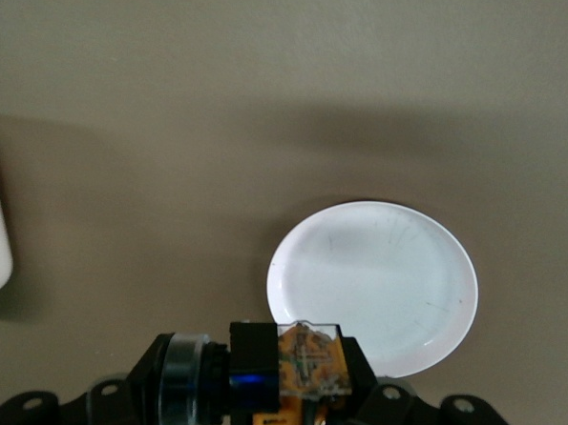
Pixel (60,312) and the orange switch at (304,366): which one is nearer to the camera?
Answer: The orange switch at (304,366).
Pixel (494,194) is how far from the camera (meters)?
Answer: About 0.294 meters.
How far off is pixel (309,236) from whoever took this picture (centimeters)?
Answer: About 33.2 centimeters.
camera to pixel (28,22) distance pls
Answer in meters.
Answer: About 0.323 meters.
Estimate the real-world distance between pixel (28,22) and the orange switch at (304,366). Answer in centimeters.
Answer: About 37.5 centimeters.
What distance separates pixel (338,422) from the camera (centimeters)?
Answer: About 11.7 centimeters.
